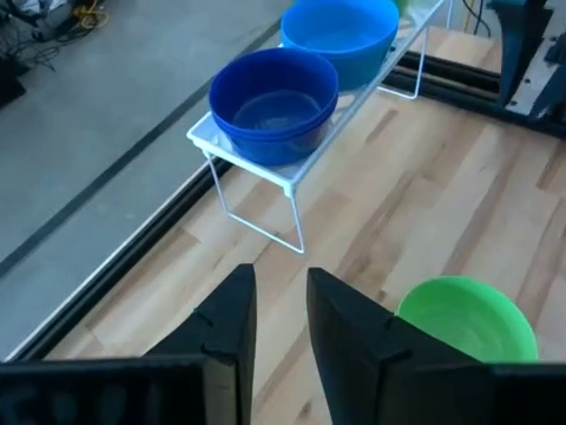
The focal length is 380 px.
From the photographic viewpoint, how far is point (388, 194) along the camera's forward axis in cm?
51.8

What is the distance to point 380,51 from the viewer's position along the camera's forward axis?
390 millimetres

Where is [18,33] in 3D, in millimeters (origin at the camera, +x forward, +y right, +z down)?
(2672, -1975, -1336)

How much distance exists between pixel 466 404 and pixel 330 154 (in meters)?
0.540

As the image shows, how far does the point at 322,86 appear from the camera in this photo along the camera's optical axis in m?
0.376

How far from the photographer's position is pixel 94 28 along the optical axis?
263.3 cm

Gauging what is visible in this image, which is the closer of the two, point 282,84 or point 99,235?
point 282,84

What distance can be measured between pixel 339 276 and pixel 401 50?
0.269 m

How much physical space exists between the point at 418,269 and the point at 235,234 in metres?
0.228

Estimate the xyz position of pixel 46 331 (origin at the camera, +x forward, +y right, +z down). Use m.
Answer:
(0.437, -0.288, 0.144)

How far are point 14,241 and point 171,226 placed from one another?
59.21 inches

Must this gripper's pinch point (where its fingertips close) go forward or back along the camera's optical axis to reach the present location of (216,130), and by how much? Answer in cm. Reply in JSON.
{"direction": "forward", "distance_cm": 28.2}

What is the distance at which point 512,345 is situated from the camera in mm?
379

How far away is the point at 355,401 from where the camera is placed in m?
0.072

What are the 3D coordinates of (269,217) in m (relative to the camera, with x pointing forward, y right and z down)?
(0.515, -0.019, 0.007)

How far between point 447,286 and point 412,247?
0.266 feet

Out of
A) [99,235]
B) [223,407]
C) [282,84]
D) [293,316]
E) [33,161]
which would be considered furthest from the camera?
[33,161]

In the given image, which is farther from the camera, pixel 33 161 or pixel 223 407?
pixel 33 161

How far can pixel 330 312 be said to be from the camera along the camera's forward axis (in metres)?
0.083

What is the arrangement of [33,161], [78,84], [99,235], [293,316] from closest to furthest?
1. [293,316]
2. [99,235]
3. [33,161]
4. [78,84]

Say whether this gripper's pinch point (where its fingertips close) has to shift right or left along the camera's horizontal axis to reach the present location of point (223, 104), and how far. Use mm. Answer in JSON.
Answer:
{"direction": "left", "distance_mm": 60}

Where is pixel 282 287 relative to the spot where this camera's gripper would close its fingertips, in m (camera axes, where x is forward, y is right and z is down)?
(0.347, -0.002, 0.069)

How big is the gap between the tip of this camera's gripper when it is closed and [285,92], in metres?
0.331

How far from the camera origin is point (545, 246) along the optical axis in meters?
0.456

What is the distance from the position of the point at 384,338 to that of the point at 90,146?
2137 mm

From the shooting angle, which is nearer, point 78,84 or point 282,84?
point 282,84

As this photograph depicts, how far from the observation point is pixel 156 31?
2.514m
